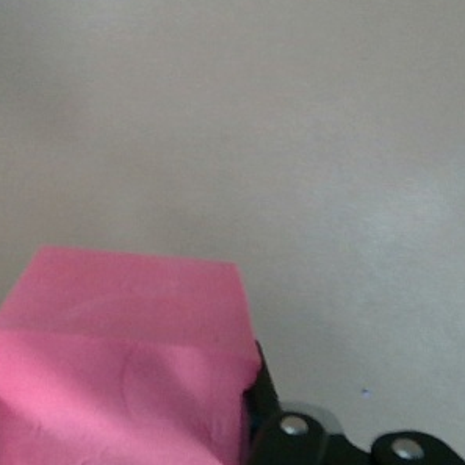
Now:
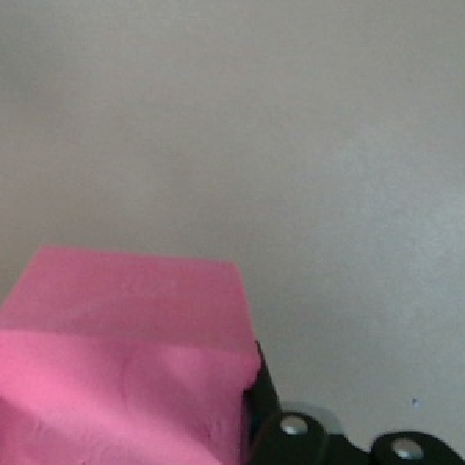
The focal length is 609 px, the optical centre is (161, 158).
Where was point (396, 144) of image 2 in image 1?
[352, 125]
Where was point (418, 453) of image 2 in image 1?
on the gripper
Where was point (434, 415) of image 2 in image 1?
[383, 406]
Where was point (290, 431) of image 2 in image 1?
on the gripper
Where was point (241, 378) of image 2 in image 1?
on the gripper
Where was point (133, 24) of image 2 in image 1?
out of view
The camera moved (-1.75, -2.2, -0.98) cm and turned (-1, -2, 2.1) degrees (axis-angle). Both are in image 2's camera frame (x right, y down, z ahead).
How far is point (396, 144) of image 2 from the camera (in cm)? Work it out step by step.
In image 1: (352, 125)
Lens distortion: small
Corrected for the turn = (352, 125) rotated by (1, 2, -2.1) degrees = (374, 106)
Parallax in y = 106 - 144 = -38 px
Pixels from centre = 106 - 158 = -52 px
Depth = (focal length * move down - pixels from centre * move ahead) / parallax = (609 * (-2.2) - (-52) * (-0.98)) / (-38) = (-1339.8 - 50.96) / (-38) = -1390.76 / (-38) = 36.6 cm
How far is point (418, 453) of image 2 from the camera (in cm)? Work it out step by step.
In image 1: it moves with the camera, so can't triangulate
Estimated depth: about 10.3 cm
